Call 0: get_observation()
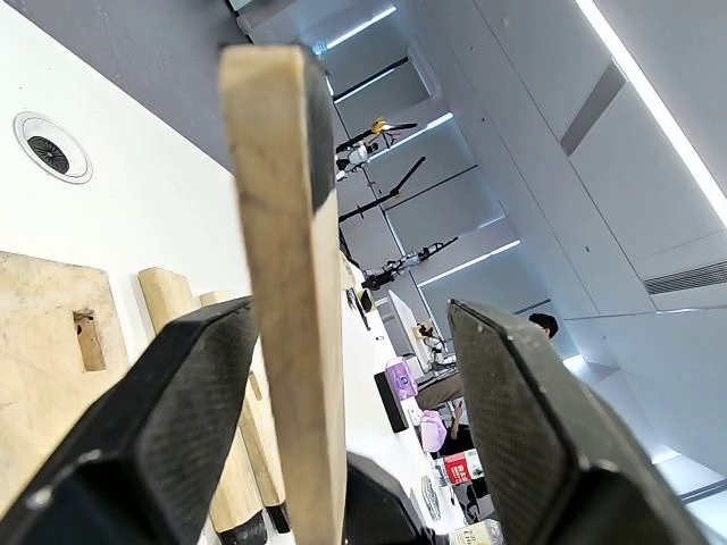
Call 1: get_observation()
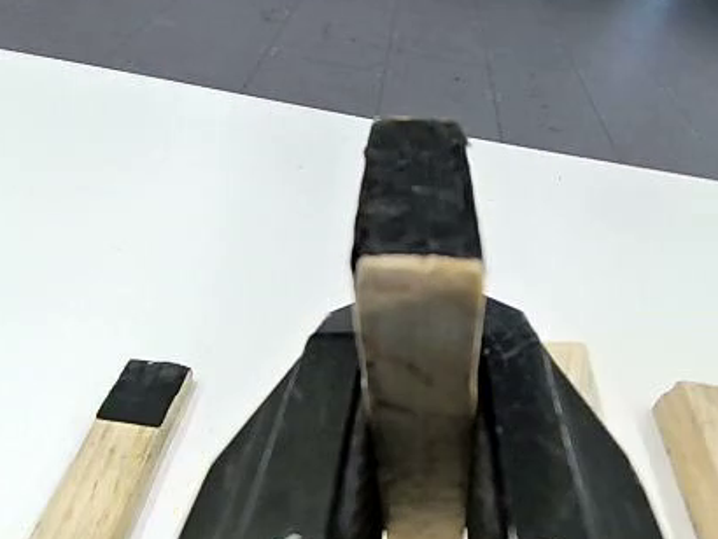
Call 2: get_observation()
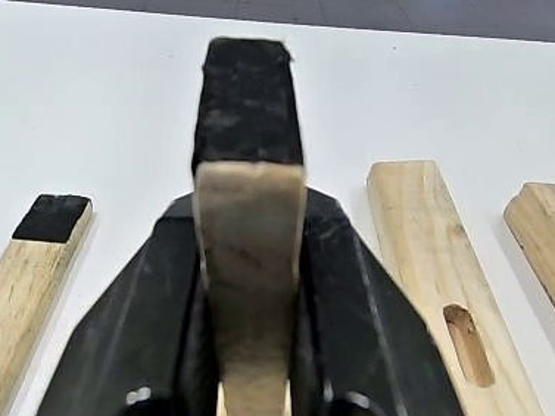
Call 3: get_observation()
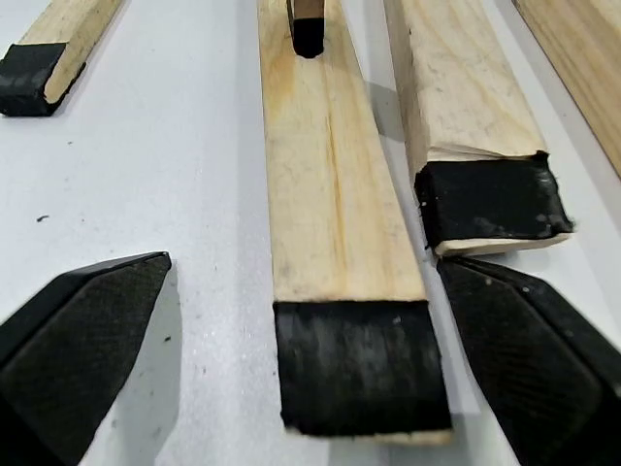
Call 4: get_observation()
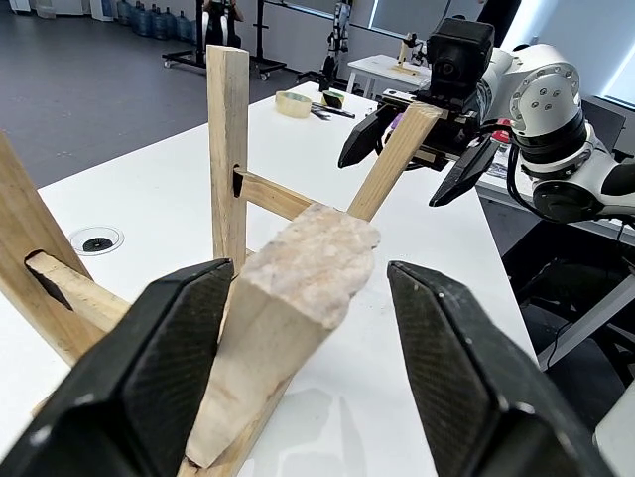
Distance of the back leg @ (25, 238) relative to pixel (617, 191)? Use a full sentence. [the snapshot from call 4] The distance of pixel (617, 191) from the back leg @ (25, 238) is about 48.1 cm.
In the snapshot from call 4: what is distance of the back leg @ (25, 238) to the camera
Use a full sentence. Relative to the camera, the back leg @ (25, 238) sits at a depth of 14.1 cm.
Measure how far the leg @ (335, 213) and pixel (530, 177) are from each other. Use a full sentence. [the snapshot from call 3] A string stretched from the leg @ (335, 213) to pixel (530, 177) would measure 6.0 cm.
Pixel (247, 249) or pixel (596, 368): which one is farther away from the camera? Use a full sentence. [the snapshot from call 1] Of pixel (247, 249) and pixel (596, 368), the one with the larger depth is pixel (247, 249).
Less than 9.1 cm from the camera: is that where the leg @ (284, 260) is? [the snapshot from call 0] yes
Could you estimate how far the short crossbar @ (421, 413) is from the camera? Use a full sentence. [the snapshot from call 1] Measured from the camera, the short crossbar @ (421, 413) is 6.2 cm away.
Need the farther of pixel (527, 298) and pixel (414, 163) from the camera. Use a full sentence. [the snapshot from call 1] Measured from the camera, the farther of pixel (527, 298) and pixel (414, 163) is pixel (527, 298).
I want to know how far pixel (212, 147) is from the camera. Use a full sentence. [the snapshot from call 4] The distance from the camera to pixel (212, 147) is 19.4 cm.
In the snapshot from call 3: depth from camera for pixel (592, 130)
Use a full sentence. Relative to the camera, pixel (592, 130) sits at a depth of 12.9 cm.
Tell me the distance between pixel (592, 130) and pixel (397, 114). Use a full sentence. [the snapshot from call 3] The estimated distance from pixel (397, 114) to pixel (592, 130) is 8.7 cm.
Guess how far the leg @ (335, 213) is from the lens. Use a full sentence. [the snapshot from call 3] The distance between the camera and the leg @ (335, 213) comes out to 8.7 cm.
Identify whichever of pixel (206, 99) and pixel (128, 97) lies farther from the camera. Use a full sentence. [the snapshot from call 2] Of the pair pixel (206, 99) and pixel (128, 97), the one farther out is pixel (128, 97).
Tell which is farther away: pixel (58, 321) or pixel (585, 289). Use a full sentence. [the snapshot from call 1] Seen from the camera, of pixel (58, 321) and pixel (585, 289) the further one is pixel (585, 289).
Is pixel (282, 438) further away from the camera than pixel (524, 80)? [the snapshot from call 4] no
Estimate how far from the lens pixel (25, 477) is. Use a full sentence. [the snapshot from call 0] Pixel (25, 477) has a depth from the camera of 14.4 cm.
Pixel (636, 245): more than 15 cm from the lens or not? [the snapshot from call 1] yes
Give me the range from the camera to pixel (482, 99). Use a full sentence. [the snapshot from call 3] From where the picture was taken, pixel (482, 99) is about 9.9 cm away.
